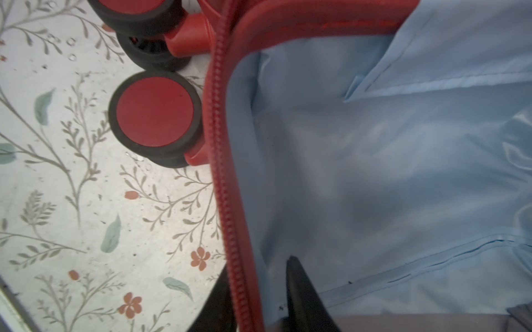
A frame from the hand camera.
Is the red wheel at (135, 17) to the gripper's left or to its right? left
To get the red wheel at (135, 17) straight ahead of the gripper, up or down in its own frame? up
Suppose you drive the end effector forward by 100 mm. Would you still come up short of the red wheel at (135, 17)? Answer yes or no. no
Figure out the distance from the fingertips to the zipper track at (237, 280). around 0.040 m
